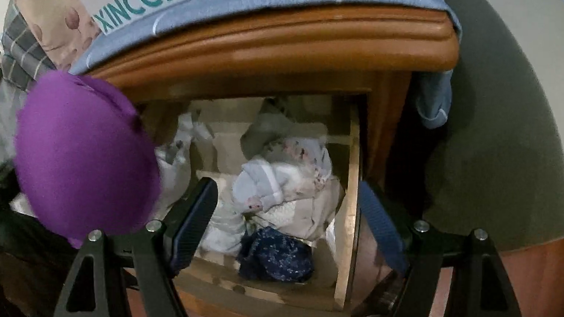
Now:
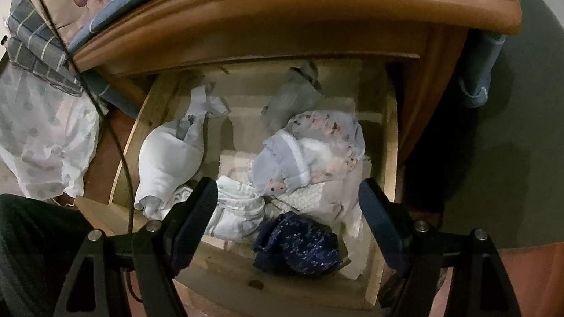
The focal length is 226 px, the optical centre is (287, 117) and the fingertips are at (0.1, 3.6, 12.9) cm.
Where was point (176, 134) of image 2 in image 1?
[165, 158]
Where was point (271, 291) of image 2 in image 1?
[253, 295]
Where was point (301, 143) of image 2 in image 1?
[274, 167]
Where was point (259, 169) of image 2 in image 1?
[239, 189]
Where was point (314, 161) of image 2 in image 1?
[286, 182]
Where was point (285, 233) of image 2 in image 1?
[262, 245]
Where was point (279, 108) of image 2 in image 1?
[255, 136]
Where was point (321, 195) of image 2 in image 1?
[294, 212]
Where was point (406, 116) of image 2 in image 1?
[370, 139]
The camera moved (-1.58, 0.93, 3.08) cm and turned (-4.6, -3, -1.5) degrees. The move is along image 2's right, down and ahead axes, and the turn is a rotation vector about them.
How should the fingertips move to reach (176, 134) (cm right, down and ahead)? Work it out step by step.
Same point in image 1: (165, 158)
Lens distortion: too large to triangulate
Depth ≈ 26.7 cm
Right of the camera ≈ -14.3 cm
Down from the camera ≈ 2.3 cm
From the fingertips = (right, down, depth) - fingertips = (-14.3, 2.3, 26.7) - (0.1, 3.6, 12.9) = (-14.4, -1.3, 13.8) cm
Between the fingers? no
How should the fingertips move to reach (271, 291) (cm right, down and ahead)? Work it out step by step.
Same point in image 1: (253, 295)
Lens distortion: too large to triangulate
Depth ≈ 14.7 cm
Right of the camera ≈ -1.3 cm
Down from the camera ≈ 14.6 cm
From the fingertips = (right, down, depth) - fingertips = (-1.3, 14.6, 14.7) - (0.1, 3.6, 12.9) = (-1.4, 11.0, 1.8) cm
Between the fingers? no
